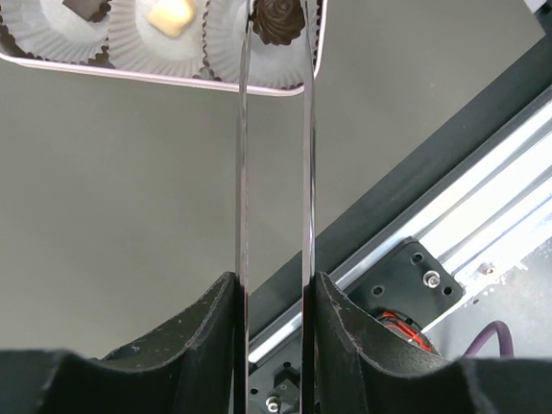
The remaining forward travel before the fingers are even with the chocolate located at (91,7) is 15.7 cm.
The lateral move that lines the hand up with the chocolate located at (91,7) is 10.8 cm to the left.
